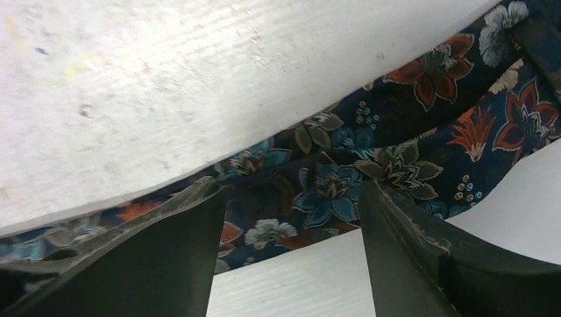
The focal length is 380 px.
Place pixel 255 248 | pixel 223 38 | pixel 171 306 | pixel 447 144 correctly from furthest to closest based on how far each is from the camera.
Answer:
pixel 255 248
pixel 223 38
pixel 447 144
pixel 171 306

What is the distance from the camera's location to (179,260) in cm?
9.8

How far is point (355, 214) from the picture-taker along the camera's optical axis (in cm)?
17.1

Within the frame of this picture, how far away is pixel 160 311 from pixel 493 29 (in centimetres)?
15.1

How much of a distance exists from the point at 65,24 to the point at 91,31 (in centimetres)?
1.2

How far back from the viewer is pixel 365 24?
157mm

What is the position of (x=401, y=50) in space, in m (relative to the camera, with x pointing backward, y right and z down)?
(-0.159, 0.052, -0.047)

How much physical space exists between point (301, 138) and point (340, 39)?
0.152ft

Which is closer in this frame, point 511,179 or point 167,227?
point 167,227

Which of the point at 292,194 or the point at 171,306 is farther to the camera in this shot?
the point at 292,194

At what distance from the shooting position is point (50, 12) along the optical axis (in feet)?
0.55

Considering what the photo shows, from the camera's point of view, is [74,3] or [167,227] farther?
[74,3]

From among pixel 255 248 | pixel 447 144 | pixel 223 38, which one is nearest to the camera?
pixel 447 144

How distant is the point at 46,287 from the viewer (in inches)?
1.89

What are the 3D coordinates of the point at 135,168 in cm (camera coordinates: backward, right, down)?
(-18.5, -6.9, 0.5)

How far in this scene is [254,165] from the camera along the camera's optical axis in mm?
177

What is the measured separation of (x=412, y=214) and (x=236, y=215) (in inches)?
3.80

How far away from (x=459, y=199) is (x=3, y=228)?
22.0cm

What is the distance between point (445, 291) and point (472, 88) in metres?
0.12

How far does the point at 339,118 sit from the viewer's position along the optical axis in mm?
164

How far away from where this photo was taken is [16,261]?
0.662 feet

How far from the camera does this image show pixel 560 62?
137 millimetres

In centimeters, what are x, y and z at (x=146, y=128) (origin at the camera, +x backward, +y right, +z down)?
(-17.9, -6.2, -1.4)
